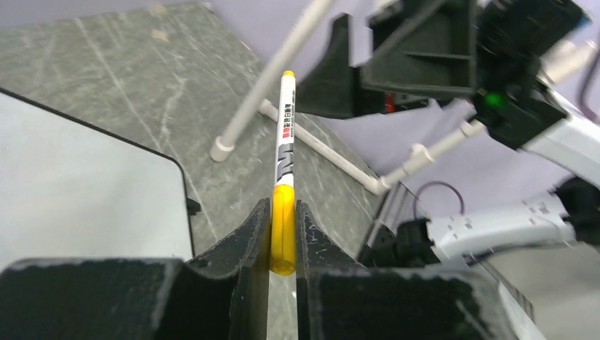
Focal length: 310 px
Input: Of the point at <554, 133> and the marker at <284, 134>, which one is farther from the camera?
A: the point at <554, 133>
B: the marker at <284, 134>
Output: A: the point at <554, 133>
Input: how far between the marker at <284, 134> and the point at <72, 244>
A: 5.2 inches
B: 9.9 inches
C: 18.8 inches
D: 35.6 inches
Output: B: 9.9 inches
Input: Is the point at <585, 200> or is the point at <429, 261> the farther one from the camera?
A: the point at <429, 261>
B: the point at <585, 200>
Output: A: the point at <429, 261>
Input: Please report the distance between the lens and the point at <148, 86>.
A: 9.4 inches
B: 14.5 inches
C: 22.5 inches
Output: C: 22.5 inches
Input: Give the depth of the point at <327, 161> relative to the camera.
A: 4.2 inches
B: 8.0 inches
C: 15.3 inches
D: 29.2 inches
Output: D: 29.2 inches
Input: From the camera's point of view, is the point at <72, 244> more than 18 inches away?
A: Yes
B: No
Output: B: No
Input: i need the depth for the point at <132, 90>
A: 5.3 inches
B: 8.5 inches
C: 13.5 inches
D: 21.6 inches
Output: D: 21.6 inches
